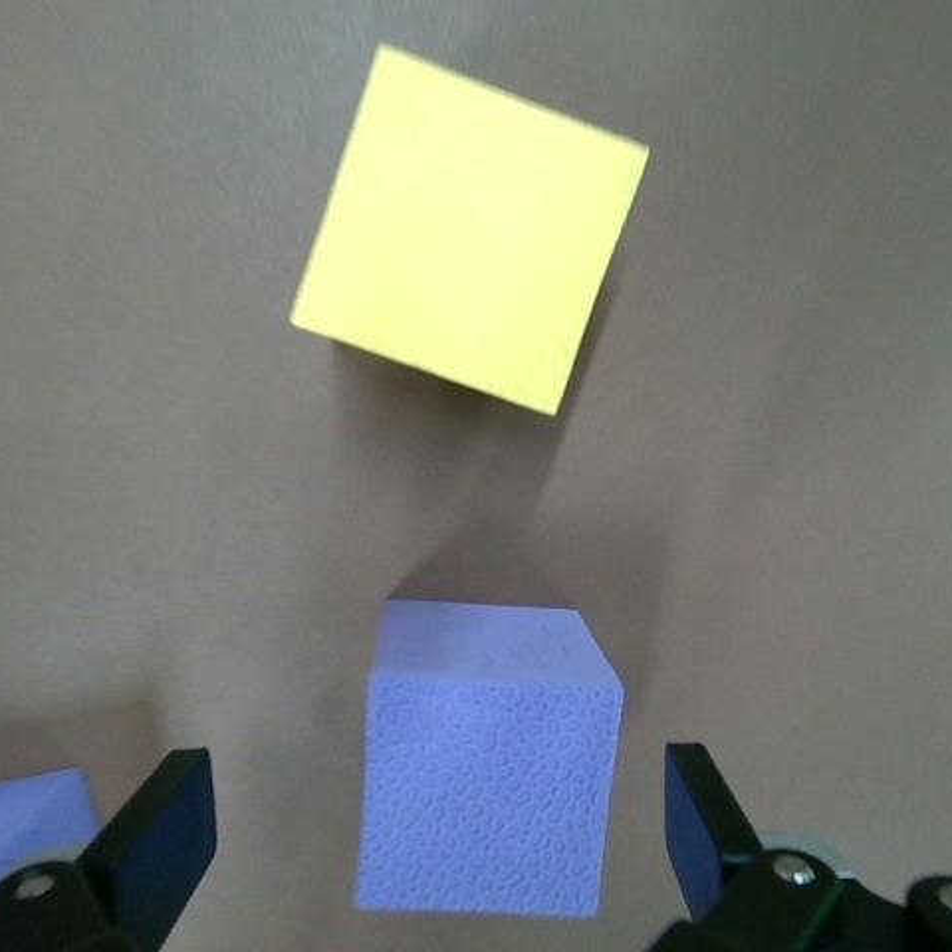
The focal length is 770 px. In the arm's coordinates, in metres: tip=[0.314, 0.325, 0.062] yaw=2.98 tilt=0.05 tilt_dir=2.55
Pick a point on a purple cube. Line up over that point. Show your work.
Purple cube: pixel (486, 756)
Where the gripper would land: (440, 742)
Offset right in the image ≈ 0.010 m
Offset up in the image ≈ -0.003 m
Image right, in the arm's axes = (cos(yaw), sin(yaw)) = (cos(2.98), sin(2.98)) = (-0.987, 0.161)
Image up, in the arm's axes = (-sin(yaw), cos(yaw)) = (-0.161, -0.987)
Move = offset right * image right + offset up * image up = 0.010 * (-0.987, 0.161) + (-0.003) * (-0.161, -0.987) = (-0.009, 0.005) m
Goal = tip + move = (0.314, 0.325) + (-0.009, 0.005) = (0.305, 0.330) m
Length of the move = sqrt((-0.009)^2 + 0.005^2) = 0.010 m
Lined up already (within 0.02 m)? 0.010 < 0.02, so yes
